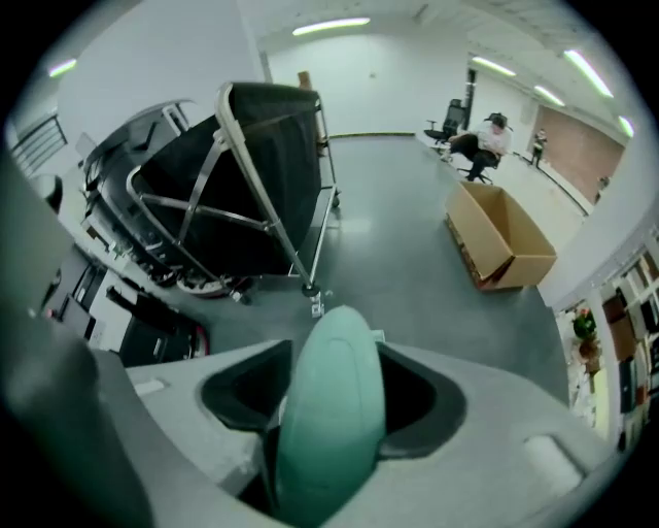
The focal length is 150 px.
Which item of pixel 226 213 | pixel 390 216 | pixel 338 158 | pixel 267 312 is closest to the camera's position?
pixel 226 213

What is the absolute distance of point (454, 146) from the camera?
1.47 meters

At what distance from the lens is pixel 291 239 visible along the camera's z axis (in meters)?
0.54

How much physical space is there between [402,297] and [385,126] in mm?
3609

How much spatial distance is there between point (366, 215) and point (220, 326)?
1189 mm

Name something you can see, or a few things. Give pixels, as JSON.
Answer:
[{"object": "rounded green handle", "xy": [331, 413]}]

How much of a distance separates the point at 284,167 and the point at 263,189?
0.591 ft

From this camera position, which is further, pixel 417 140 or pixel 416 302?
pixel 417 140

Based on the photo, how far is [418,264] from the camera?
0.80 meters

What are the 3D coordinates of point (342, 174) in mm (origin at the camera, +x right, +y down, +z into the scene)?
(131, -986, 1567)

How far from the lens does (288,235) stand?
0.51 metres

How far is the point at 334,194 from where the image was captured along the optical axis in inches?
38.91

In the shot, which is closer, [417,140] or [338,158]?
[338,158]

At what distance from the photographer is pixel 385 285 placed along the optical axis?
0.76 metres

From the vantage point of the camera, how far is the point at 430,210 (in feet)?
3.42

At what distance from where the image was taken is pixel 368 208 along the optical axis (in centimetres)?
114.1

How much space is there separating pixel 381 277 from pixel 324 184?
104.4 centimetres

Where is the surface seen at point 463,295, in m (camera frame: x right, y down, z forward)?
(0.685, 0.158, 0.648)
